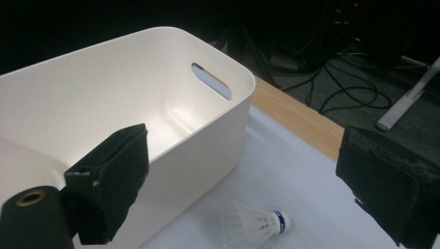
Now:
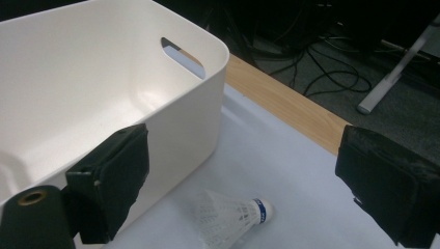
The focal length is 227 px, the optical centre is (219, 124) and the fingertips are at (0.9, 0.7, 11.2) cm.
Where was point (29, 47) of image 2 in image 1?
[84, 73]
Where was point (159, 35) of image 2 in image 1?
[190, 61]
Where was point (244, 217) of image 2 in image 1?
[265, 227]
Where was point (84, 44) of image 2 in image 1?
[127, 68]
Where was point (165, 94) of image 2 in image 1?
[192, 112]
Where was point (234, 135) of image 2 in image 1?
[254, 151]
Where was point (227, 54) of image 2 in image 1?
[254, 82]
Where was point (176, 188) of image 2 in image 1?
[202, 198]
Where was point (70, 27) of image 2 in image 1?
[117, 55]
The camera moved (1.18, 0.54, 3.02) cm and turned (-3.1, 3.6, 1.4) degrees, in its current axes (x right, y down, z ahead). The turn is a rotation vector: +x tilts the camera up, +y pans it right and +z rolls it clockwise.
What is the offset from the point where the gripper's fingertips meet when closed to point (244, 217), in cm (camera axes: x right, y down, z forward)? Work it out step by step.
Match in image 1: (265, 227)
Lens distortion: small
With the camera's turn undone = (265, 227) rotated by (3.1, -3.6, -1.4) degrees = (252, 211)
Parallax in x = 252 - 244 = 8 px, too small to triangulate
Depth ≈ 22.0 cm
Right of the camera = (x - centre x) * depth / focal length = (244 - 219) * 22.0 / 227 = 2.4 cm
Down from the camera = (y - centre y) * depth / focal length = (217 - 124) * 22.0 / 227 = 9.0 cm
From the fingertips = (right, down, depth) - fingertips = (2.4, 9.0, 22.0) - (0.9, 0.7, 11.2) = (1.5, 8.3, 10.8) cm
Between the fingers? no
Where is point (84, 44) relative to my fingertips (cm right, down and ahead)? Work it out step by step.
Match in image 1: (127, 68)
Lens distortion: small
With the camera's turn undone = (127, 68) rotated by (3.1, -3.6, -1.4) degrees = (107, 56)
Parallax in x = 107 - 84 = 23 px
Pixels from centre = 107 - 219 = -112 px
Depth = (focal length * move right - pixels from centre * move ahead) / parallax = (227 * 1.18 - (-112) * 3.02) / 23 = (267.86 - (-338.24)) / 23 = 606.1 / 23 = 26.4 cm
Right of the camera ≈ -15.9 cm
Down from the camera ≈ -9.4 cm
From the fingertips = (right, down, depth) - fingertips = (-15.9, -9.4, 26.4) - (0.9, 0.7, 11.2) = (-16.8, -10.1, 15.2) cm
Between the fingers? no
